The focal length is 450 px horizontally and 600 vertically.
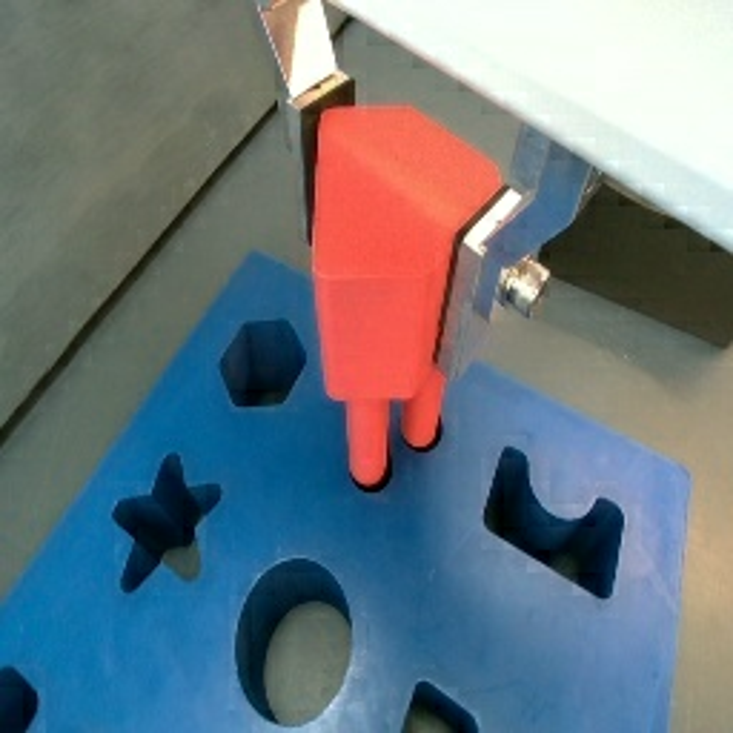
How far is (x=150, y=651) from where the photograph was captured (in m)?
0.165

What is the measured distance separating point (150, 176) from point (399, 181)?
0.277 metres

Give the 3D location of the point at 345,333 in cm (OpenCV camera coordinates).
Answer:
(-0.4, -0.7, 12.4)

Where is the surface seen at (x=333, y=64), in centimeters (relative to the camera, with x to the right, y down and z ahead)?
(-0.8, -7.3, 14.3)

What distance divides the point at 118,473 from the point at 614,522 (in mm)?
214

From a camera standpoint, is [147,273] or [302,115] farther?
[147,273]

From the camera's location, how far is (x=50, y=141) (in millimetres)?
284

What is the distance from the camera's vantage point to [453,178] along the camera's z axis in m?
0.125

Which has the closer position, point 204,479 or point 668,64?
point 668,64

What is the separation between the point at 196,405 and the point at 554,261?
0.234 m

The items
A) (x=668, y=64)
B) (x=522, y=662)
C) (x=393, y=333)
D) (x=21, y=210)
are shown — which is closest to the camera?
(x=668, y=64)

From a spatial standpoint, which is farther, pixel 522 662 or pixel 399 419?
pixel 399 419

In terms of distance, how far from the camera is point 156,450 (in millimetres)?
203

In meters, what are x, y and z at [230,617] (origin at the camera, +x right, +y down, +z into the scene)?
(-0.048, 0.071, 0.170)

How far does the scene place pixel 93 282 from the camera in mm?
306

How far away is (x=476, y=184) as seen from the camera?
0.406 ft

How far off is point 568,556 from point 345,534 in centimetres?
11.2

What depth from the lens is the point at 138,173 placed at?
32.7cm

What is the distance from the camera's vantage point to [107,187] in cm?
31.1

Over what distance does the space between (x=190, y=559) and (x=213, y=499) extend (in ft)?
0.149

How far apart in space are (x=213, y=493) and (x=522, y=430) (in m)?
0.139

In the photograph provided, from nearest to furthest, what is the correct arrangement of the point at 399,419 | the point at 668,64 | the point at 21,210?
the point at 668,64 < the point at 399,419 < the point at 21,210

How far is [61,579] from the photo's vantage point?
7.04 inches
